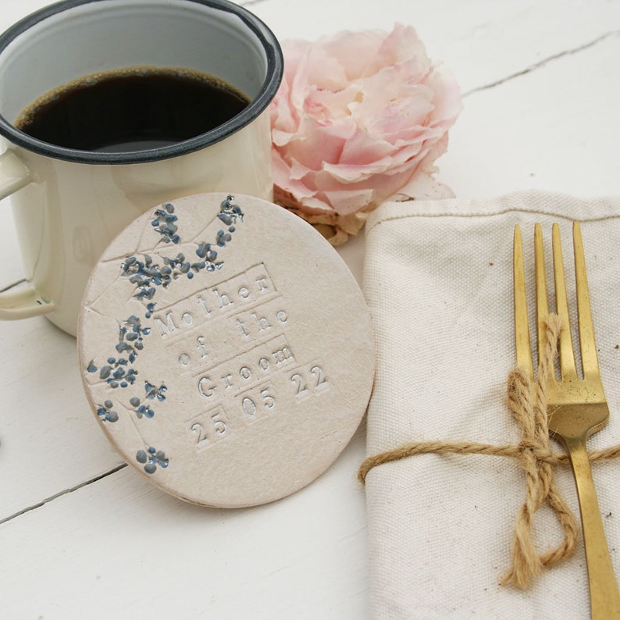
The estimated width of the pink peony flower is 7.7 cm.
The camera sees the pink peony flower at a depth of 45.7 cm.
Edge to edge, the round ceramic coaster at (226, 350) spans 9.6 cm.
